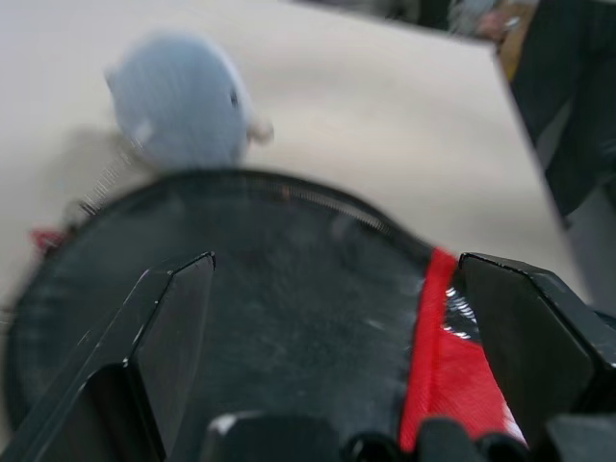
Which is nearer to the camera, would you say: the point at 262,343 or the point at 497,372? The point at 497,372
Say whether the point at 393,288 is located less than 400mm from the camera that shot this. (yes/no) Yes
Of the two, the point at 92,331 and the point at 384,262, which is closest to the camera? The point at 92,331
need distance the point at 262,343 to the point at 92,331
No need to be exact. 115mm
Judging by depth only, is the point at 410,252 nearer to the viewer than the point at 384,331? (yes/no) No
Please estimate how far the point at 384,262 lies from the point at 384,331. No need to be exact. 45mm
